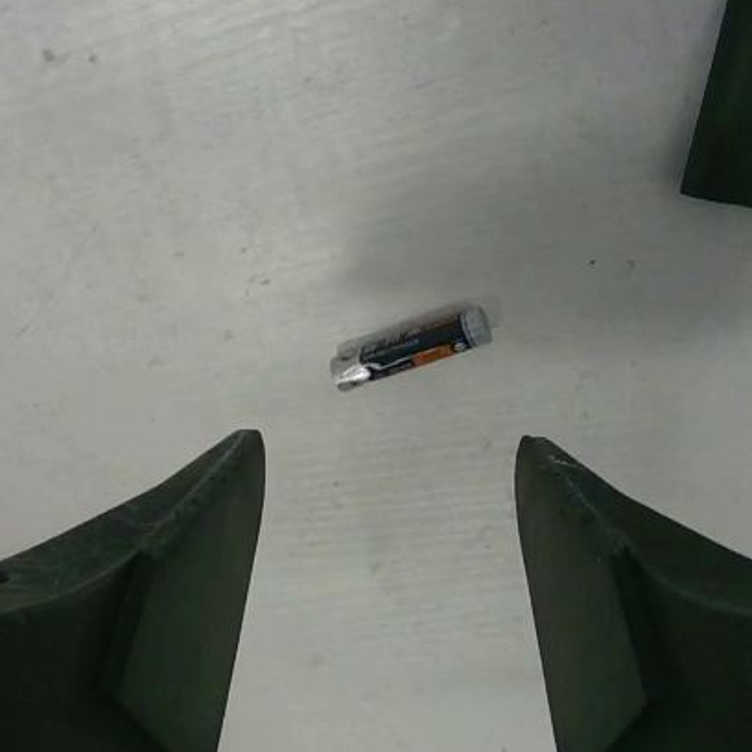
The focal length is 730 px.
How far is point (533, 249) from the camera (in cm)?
17.7
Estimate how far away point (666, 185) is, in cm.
16.5
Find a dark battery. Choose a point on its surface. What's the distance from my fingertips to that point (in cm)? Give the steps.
Where the fingertips would meet: at (387, 448), depth: about 14.9 cm
Dark battery: at (428, 340), depth: about 18.6 cm
Forward = object depth - fingertip depth = 18.6 - 14.9 = 3.7 cm
Right of the fingertips: about 1.0 cm
Down from the fingertips: about -2.3 cm
Straight-line distance = sqrt(forward^2 + right^2 + down^2) = sqrt(3.7^2 + 1.0^2 + (-2.3)^2) = 4.5 cm
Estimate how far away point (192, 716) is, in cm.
9.7
